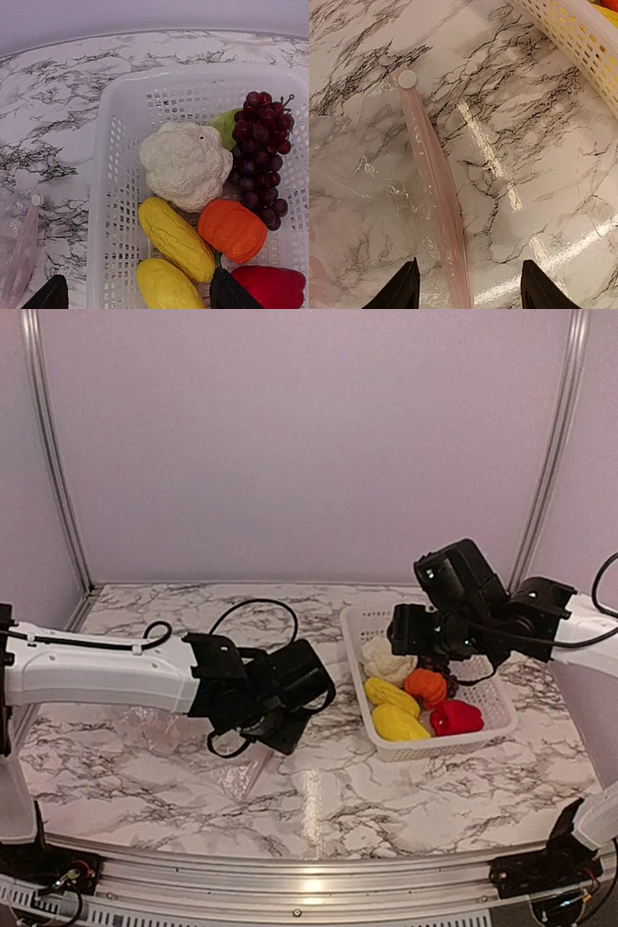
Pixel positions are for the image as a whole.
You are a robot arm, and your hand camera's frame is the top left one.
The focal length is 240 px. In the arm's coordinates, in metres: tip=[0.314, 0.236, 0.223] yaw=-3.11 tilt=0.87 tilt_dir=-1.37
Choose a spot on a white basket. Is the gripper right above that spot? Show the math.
White basket: at (100, 229)
Going straight down, the gripper lands at: (165, 270)
Offset right in the picture ~ -0.057 m
Offset up in the picture ~ 0.041 m
Picture right, in the arm's axes = (cos(yaw), sin(yaw)) = (cos(-3.11), sin(-3.11)) = (-1.000, -0.032)
Picture up, in the arm's axes = (-sin(yaw), cos(yaw)) = (0.032, -1.000)
Move = offset right * picture right + offset up * picture up = -0.057 * (-1.000, -0.032) + 0.041 * (0.032, -1.000) = (0.058, -0.039) m
Target = tip + move = (0.314, 0.236) + (0.058, -0.039) = (0.372, 0.197) m
Distance to move = sqrt(0.058**2 + (-0.039)**2) = 0.070 m
Lined up (within 0.02 m)? 0.070 >= 0.02, so no
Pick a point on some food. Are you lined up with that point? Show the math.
Food: at (231, 229)
Going straight down, the gripper lands at: (165, 270)
Offset right in the picture ~ 0.070 m
Offset up in the picture ~ 0.036 m
Picture right, in the arm's axes = (cos(yaw), sin(yaw)) = (cos(-3.11), sin(-3.11)) = (-1.000, -0.032)
Picture up, in the arm's axes = (-sin(yaw), cos(yaw)) = (0.032, -1.000)
Move = offset right * picture right + offset up * picture up = 0.070 * (-1.000, -0.032) + 0.036 * (0.032, -1.000) = (-0.069, -0.038) m
Target = tip + move = (0.314, 0.236) + (-0.069, -0.038) = (0.245, 0.198) m
Distance to move = sqrt((-0.069)**2 + (-0.038)**2) = 0.079 m
Lined up (within 0.02 m)? 0.079 >= 0.02, so no
